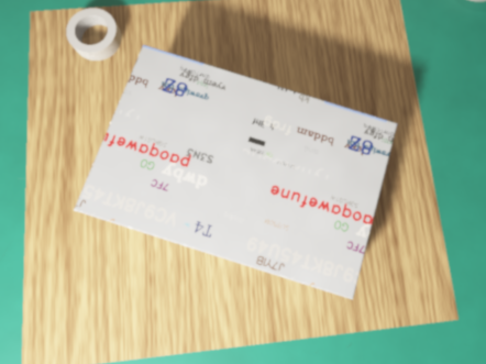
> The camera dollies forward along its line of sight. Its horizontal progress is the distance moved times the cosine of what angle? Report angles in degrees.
81°
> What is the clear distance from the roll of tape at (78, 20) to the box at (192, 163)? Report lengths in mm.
49 millimetres
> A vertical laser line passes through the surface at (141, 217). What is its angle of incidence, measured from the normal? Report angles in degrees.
0°
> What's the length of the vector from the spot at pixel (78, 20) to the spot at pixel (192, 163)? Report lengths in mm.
201 millimetres
